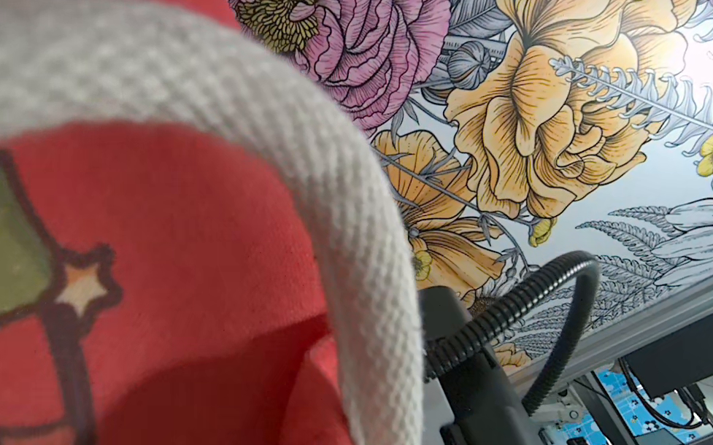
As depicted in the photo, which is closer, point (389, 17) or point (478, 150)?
point (389, 17)

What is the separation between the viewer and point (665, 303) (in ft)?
2.709

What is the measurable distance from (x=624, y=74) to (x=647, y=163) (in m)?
0.127

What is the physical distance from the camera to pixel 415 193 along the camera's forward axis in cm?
69.3

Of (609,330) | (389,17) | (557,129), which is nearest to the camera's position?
(389,17)

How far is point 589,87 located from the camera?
651 millimetres

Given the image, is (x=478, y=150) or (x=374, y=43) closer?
(x=374, y=43)

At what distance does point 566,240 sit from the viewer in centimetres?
75.3

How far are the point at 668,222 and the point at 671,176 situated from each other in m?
0.068

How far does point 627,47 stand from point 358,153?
0.674m

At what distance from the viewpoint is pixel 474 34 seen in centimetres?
60.7

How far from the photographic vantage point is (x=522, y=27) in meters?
0.610

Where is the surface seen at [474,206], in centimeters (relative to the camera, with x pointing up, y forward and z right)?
(2.0, 71.0, 15.8)

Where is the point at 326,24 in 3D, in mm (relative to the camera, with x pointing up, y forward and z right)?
(214, 582, -39)

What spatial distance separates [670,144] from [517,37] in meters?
0.257

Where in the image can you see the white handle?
(362,291)

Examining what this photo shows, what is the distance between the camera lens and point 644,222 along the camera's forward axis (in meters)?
0.752

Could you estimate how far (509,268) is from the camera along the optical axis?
2.509 feet
